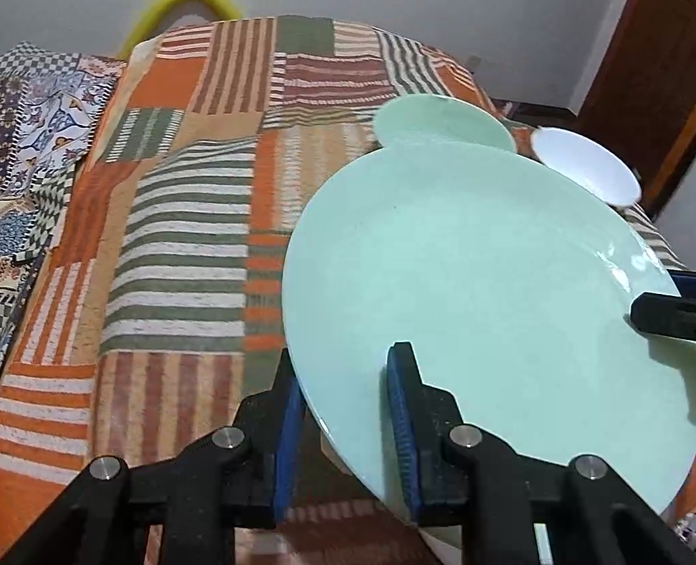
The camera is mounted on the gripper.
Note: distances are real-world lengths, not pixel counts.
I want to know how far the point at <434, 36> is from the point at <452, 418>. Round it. 1.86 m.
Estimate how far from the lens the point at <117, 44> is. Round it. 1.14 m.
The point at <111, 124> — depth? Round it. 0.51 m.
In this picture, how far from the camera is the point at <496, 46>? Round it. 1.67 m.
